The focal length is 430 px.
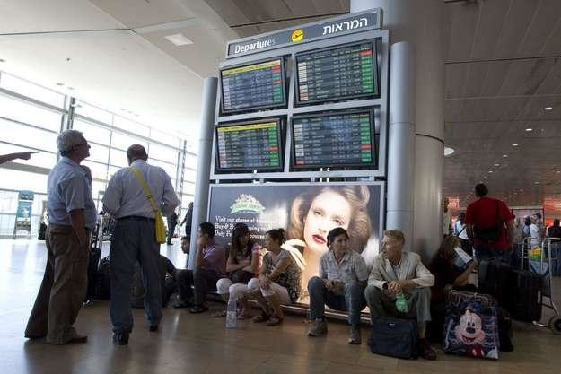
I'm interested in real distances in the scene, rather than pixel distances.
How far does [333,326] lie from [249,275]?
1.07m

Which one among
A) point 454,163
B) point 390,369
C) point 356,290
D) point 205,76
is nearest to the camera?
point 390,369

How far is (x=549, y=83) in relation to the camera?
10.2m

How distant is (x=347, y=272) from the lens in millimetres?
4117

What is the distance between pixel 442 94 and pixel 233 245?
3.02 metres

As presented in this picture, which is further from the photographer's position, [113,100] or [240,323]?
[113,100]

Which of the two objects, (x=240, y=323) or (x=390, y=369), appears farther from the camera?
(x=240, y=323)

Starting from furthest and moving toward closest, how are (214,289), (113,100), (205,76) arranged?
(113,100) > (205,76) > (214,289)

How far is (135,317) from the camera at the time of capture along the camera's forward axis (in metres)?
4.48

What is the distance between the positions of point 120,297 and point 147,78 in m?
10.5

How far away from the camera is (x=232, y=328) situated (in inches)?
165

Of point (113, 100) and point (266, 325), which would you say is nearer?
point (266, 325)

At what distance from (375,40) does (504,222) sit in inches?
116

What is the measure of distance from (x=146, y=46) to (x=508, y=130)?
1196 cm

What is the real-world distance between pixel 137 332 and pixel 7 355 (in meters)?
1.05

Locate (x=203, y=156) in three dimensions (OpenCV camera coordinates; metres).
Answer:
(-1.06, -0.42, 5.88)

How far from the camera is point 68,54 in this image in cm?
1114

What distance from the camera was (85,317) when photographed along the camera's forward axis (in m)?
4.34

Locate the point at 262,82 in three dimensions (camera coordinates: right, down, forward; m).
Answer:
(-0.23, -1.33, 5.47)

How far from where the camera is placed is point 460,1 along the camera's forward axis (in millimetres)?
6848

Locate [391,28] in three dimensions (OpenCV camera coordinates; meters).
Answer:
(1.29, -1.84, 4.95)

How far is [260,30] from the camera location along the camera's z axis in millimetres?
8578

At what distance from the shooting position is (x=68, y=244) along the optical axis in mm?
3418
